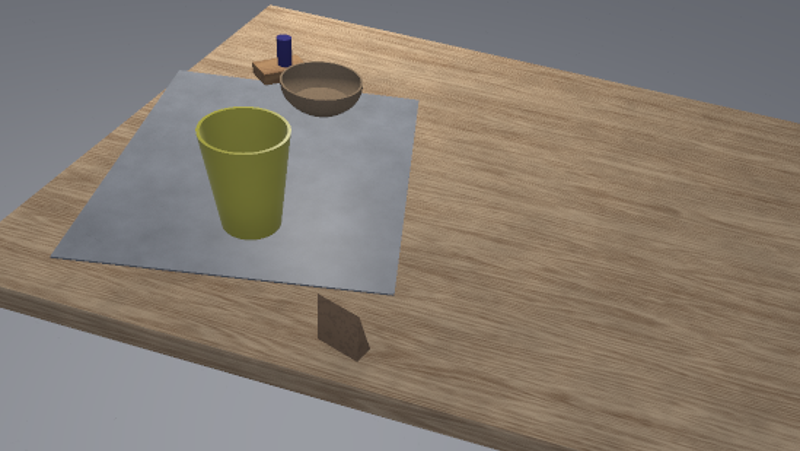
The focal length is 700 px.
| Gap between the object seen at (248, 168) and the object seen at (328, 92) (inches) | 6 inches |
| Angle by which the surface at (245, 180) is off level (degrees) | 83 degrees |
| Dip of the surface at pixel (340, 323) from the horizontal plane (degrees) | 90 degrees |
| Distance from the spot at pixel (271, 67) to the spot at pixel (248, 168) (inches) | 14 inches |
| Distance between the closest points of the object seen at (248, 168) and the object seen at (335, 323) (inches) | 5 inches |
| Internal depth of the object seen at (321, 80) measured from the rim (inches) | 1 inch |
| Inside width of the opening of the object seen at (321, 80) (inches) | 4 inches |
